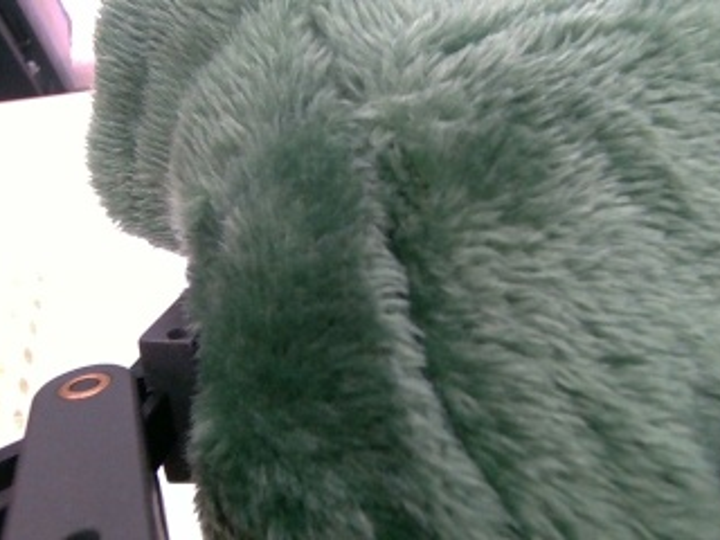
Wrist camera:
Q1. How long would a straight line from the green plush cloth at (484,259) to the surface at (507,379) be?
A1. About 14 millimeters.

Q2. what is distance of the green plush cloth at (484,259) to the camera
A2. About 56 millimeters.

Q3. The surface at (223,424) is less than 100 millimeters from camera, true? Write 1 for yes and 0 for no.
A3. 1

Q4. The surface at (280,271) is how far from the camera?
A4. About 61 millimeters.

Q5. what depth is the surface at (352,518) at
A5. About 56 millimeters.

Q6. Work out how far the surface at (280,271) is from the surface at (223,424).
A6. About 21 millimeters.

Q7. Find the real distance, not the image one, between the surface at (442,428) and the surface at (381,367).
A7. About 10 millimeters.

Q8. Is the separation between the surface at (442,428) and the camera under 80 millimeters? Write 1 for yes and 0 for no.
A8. 1

